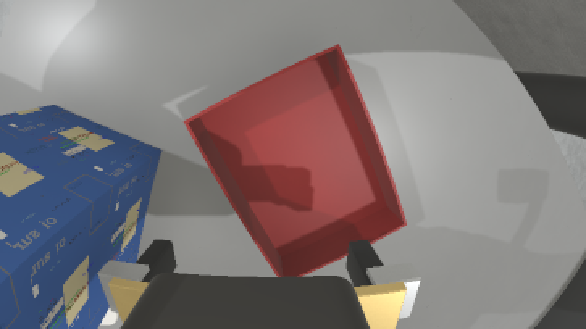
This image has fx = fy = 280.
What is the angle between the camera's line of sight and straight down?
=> roughly 18°
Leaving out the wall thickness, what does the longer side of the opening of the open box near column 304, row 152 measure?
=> roughly 11.9 cm
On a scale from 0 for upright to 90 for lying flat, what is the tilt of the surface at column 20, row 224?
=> roughly 0°
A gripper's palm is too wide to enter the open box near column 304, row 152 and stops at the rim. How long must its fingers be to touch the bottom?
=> roughly 2.9 cm
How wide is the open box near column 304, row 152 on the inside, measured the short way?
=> roughly 9.0 cm
